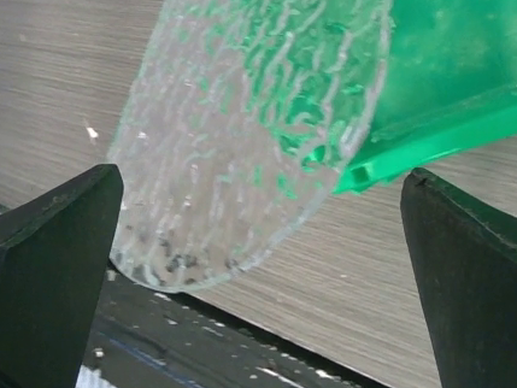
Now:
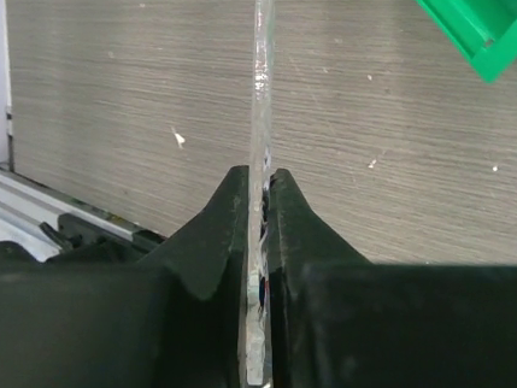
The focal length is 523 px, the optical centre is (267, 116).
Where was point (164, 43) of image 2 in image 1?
[80, 29]
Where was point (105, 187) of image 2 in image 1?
[10, 182]
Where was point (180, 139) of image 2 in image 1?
[92, 133]
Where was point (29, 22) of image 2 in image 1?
out of view
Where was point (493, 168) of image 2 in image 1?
hidden
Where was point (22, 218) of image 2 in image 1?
out of view
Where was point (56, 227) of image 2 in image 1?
out of view
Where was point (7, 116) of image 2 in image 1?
out of view
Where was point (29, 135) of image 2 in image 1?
out of view
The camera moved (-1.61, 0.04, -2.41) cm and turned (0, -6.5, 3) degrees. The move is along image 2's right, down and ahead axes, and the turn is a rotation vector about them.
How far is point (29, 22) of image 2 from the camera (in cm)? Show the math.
In image 1: out of view, so can't triangulate
Depth by eye ≈ 61.2 cm
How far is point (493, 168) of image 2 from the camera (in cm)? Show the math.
In image 1: hidden, so can't triangulate
Depth by eye ≈ 30.1 cm
